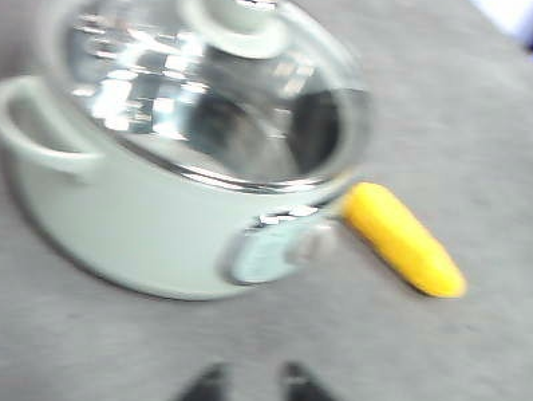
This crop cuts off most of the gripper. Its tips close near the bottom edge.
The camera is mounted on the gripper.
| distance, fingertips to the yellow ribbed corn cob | 0.43 metres. |
